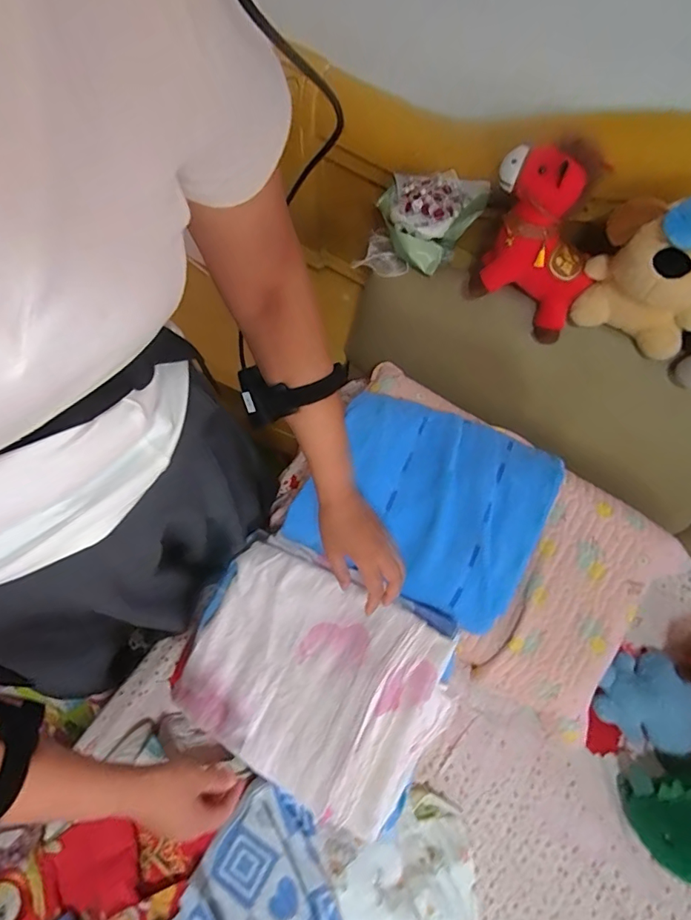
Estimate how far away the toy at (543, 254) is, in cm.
72.6
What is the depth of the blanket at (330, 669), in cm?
63.1
